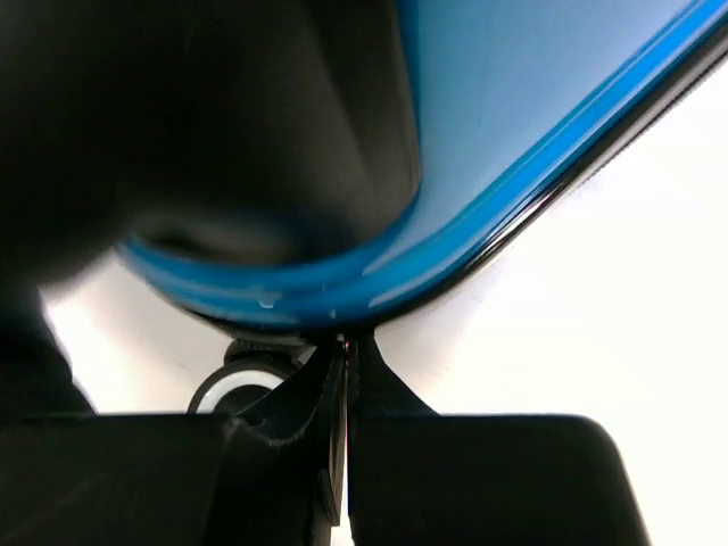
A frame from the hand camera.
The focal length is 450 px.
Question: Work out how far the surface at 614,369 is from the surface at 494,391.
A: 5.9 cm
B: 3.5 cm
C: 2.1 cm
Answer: A

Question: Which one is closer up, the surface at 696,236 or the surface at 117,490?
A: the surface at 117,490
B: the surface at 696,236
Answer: A

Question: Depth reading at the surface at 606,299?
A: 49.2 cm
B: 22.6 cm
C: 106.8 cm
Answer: B

